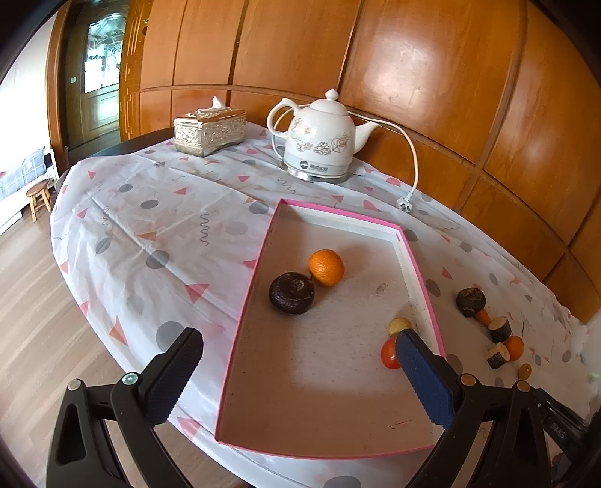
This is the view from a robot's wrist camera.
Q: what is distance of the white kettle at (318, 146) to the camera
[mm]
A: roughly 401 mm
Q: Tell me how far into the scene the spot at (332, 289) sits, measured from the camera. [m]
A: roughly 0.247 m
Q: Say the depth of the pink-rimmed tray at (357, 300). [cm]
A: roughly 24.2 cm
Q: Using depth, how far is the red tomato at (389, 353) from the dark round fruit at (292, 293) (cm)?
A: roughly 10.3 cm
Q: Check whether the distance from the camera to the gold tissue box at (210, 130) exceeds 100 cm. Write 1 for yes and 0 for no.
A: 0
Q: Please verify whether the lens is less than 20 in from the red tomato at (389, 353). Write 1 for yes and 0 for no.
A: 1
